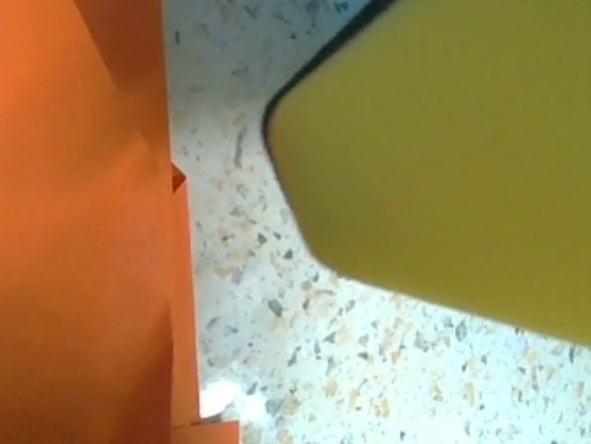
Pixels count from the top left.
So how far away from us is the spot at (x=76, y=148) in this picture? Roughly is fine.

Depth: 9 cm.

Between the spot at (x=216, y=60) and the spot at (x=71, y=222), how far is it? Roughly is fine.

About 4 cm.

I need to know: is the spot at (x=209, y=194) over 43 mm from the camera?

Yep.

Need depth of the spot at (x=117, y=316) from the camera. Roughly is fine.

The spot at (x=117, y=316) sits about 9 cm away.

